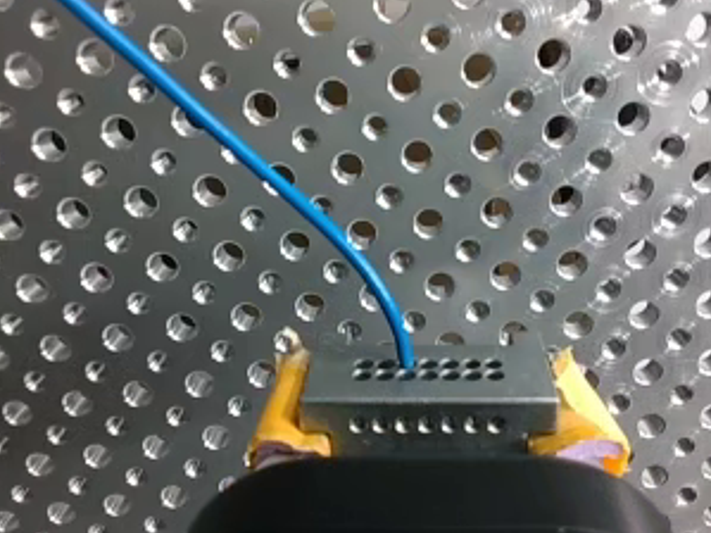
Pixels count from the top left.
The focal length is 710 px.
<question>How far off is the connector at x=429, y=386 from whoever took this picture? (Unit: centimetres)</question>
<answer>12.3 centimetres</answer>
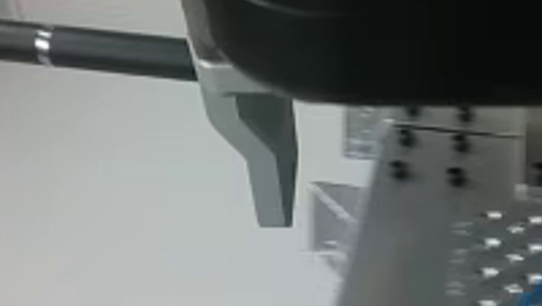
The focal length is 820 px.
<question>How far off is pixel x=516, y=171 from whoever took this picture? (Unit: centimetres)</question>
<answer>41.5 centimetres</answer>
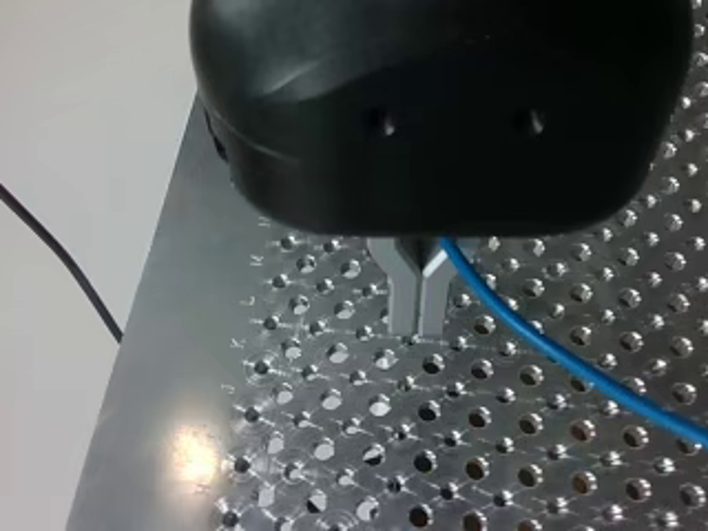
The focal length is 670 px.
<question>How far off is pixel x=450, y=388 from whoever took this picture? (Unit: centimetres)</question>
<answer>27.8 centimetres</answer>
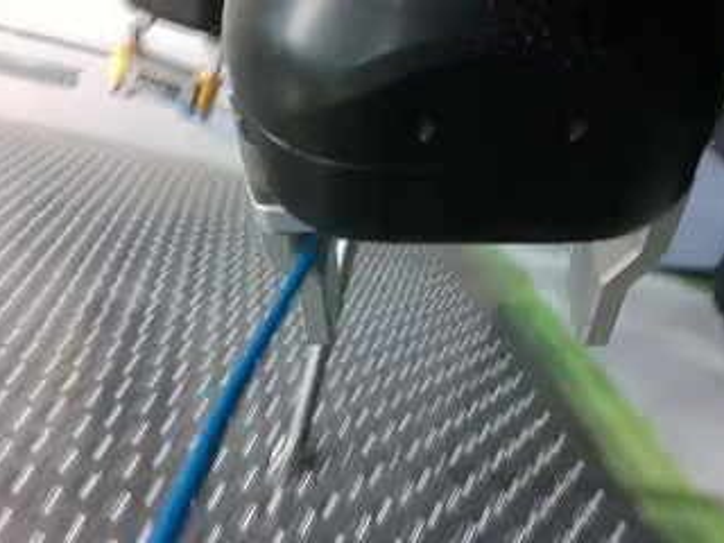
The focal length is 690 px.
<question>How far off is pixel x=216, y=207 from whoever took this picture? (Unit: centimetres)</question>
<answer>56.2 centimetres</answer>
